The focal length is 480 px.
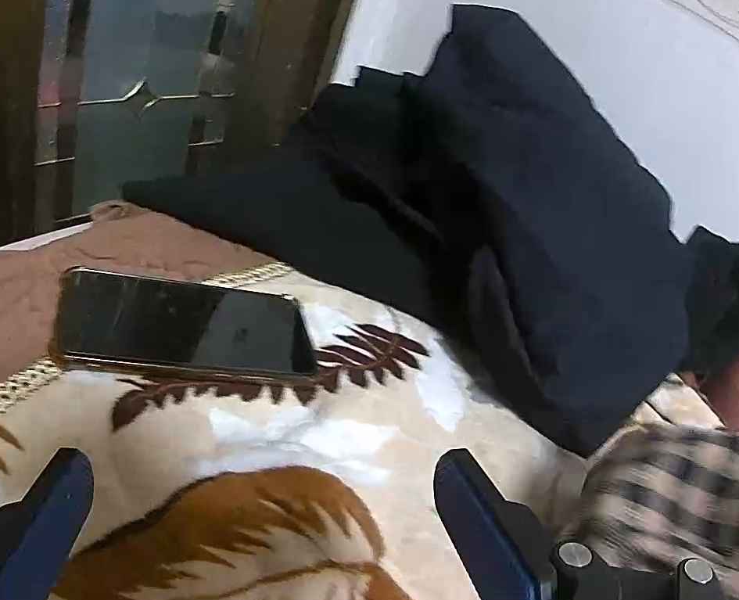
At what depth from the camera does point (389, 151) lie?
0.427 m

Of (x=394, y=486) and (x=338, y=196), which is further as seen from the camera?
(x=338, y=196)

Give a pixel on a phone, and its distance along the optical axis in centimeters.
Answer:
(181,334), 26.2 centimeters

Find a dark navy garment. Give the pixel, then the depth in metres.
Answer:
(502, 237), 0.324 metres

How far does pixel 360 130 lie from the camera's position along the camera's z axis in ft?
1.427

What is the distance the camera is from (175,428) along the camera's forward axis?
8.48 inches

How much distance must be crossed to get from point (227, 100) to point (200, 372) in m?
0.708

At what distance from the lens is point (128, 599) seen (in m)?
0.139

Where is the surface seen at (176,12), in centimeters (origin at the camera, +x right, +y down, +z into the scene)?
(-27.5, -45.8, 61.1)

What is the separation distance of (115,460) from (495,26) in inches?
17.71

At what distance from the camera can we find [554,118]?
1.121 feet

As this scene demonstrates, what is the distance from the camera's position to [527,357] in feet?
1.027

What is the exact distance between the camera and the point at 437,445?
0.939 ft

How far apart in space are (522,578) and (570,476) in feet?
0.905

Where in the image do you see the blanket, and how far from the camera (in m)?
(247, 573), 0.169 m

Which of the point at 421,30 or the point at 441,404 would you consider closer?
the point at 441,404

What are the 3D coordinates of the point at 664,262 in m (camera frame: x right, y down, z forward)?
(0.246, -0.032, 0.342)

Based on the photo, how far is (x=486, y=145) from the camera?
0.343 m

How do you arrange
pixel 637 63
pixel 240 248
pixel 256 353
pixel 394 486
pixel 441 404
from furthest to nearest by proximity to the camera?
pixel 637 63
pixel 240 248
pixel 441 404
pixel 256 353
pixel 394 486

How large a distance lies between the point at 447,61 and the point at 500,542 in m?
0.406
